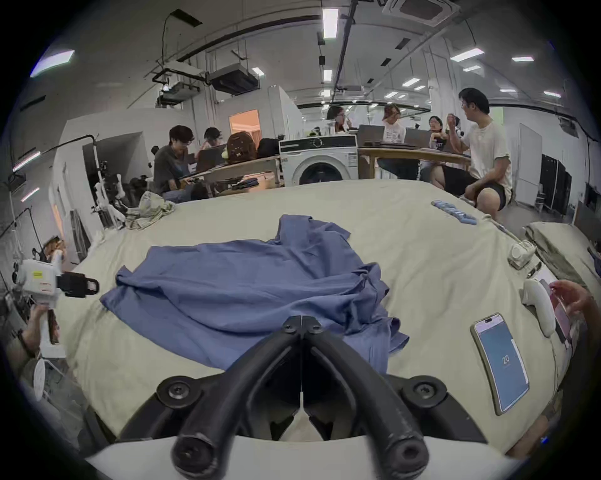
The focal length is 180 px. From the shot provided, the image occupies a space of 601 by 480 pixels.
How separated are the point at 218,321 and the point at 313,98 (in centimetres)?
842.7

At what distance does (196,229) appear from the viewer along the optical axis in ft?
1.880

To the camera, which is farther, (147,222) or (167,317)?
(147,222)

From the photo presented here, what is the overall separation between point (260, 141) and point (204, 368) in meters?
1.571

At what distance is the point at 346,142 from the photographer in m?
1.145

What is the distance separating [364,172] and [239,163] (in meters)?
0.989

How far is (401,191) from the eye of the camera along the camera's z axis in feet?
2.251

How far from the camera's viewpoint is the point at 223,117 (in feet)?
15.900

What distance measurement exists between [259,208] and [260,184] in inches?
51.20

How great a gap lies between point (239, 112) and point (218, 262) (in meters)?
6.585

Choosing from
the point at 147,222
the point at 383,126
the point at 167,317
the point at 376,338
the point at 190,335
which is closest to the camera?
the point at 376,338

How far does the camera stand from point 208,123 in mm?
4529

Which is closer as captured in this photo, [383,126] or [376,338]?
[376,338]

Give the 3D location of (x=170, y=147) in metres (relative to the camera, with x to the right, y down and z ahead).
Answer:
(-1.317, -0.945, 1.331)

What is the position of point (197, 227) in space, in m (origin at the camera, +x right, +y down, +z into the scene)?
(-0.385, -0.050, 0.596)

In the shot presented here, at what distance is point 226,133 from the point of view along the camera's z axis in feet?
17.023

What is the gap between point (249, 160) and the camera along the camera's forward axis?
129.8cm

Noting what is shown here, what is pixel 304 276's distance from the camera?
0.985ft

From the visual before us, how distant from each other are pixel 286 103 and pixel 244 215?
6681 mm

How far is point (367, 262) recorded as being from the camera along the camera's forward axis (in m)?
0.316

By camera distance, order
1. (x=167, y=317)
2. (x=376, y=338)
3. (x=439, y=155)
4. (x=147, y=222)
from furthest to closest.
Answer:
(x=439, y=155) > (x=147, y=222) > (x=167, y=317) > (x=376, y=338)

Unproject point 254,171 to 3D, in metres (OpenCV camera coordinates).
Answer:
(-0.394, -0.582, 1.409)

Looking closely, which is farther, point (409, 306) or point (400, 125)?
point (400, 125)
